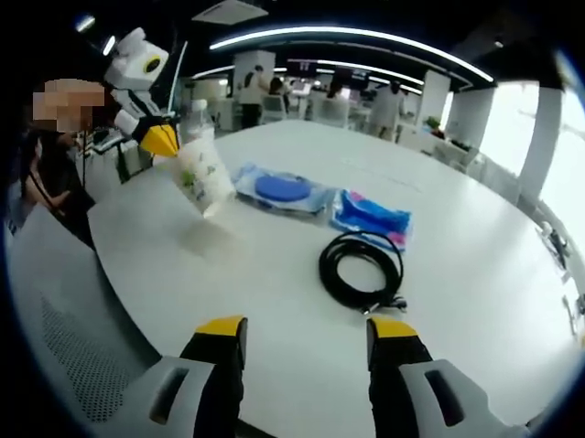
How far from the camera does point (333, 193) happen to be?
12.49 inches

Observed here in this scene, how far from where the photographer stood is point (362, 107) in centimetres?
263.3

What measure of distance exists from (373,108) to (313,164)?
251.5 centimetres

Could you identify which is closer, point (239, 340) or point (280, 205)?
point (239, 340)

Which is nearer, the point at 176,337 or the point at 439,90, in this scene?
the point at 176,337

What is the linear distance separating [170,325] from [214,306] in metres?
0.057

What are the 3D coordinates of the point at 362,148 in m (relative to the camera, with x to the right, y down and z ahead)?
(0.268, -0.278, 0.686)

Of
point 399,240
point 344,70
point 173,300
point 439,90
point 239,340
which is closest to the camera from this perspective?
point 239,340

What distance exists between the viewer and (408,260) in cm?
24.7

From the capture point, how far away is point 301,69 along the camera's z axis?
2663 mm

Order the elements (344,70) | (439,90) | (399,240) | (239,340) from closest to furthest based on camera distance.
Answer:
(239,340) → (399,240) → (344,70) → (439,90)

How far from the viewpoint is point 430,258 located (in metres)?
0.250

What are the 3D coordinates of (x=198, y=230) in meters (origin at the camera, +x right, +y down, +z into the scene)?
(-0.144, 0.017, 0.271)

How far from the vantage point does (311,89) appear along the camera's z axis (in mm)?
2965

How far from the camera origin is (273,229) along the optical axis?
0.285 metres

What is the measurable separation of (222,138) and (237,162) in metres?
0.298

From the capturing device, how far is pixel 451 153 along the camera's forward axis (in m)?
2.262

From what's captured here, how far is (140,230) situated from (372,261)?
0.376m

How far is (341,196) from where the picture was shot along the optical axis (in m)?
0.313

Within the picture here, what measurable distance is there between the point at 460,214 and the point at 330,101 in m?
2.431

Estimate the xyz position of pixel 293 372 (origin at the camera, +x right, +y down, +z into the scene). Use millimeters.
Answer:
(-1, 136, 131)

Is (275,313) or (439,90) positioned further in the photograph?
(439,90)

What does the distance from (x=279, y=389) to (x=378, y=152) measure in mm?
783
